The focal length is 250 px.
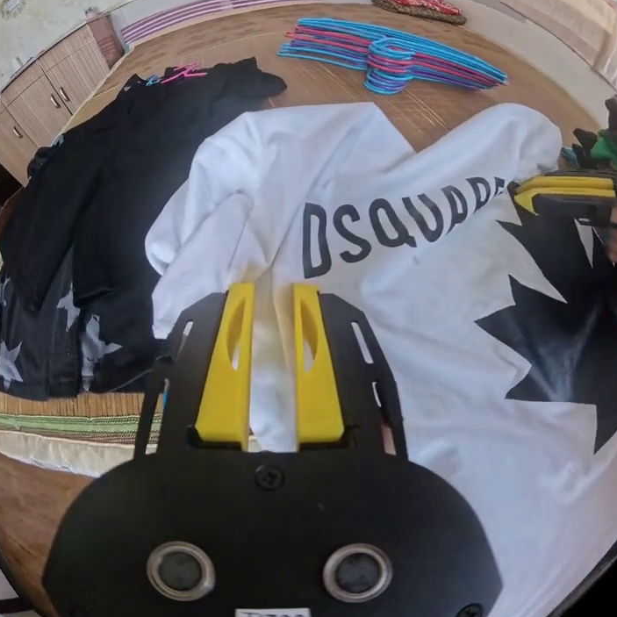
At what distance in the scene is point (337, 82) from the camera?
0.31m

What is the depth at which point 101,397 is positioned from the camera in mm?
159

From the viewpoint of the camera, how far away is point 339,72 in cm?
32.7

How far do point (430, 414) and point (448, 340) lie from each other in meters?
0.05

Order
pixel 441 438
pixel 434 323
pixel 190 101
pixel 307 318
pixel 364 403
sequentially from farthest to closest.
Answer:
pixel 190 101 → pixel 434 323 → pixel 441 438 → pixel 307 318 → pixel 364 403

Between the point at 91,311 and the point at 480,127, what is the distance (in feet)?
1.42

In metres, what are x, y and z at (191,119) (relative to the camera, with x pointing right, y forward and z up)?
(-0.147, 0.237, 0.243)

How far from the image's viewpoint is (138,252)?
19.5 cm

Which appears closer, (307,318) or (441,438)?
(307,318)

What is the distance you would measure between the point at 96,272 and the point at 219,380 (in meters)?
0.21

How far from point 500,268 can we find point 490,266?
13mm

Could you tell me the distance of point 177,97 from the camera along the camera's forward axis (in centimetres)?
23.8

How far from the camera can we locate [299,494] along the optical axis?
47 millimetres

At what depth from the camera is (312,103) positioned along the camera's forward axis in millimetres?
281

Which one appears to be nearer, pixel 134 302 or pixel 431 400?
pixel 431 400

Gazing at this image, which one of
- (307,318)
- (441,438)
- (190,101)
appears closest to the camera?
(307,318)

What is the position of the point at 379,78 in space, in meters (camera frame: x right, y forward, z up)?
(0.123, 0.272, 0.347)

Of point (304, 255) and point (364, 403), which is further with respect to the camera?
point (304, 255)

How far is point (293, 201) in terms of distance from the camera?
0.17 metres

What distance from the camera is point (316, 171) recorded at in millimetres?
171

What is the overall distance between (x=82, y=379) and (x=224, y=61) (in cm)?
69.2

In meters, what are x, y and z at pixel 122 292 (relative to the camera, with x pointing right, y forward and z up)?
(-0.167, 0.183, 0.011)

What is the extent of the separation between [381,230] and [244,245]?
0.11 meters
